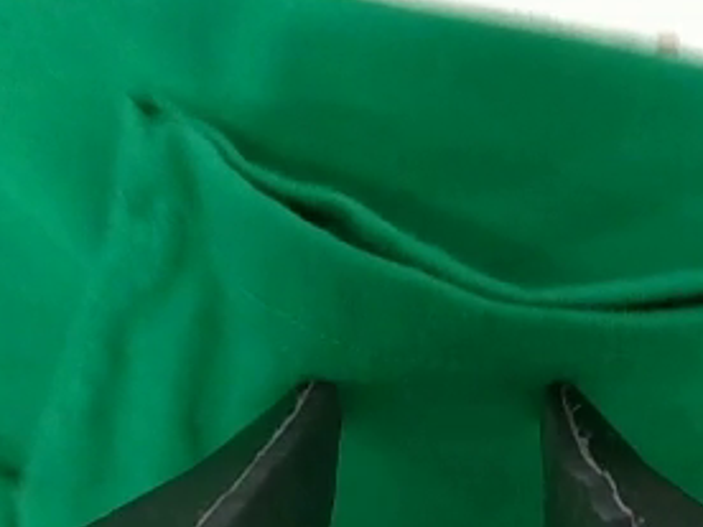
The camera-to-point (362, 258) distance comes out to 14.5 cm.
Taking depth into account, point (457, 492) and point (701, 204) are 5.8 cm apart.
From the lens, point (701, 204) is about 13.9 cm away.
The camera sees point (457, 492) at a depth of 15.4 cm.
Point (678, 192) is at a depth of 14.0 cm.
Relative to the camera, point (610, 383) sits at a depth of 14.1 cm.
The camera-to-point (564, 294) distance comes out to 14.3 cm.
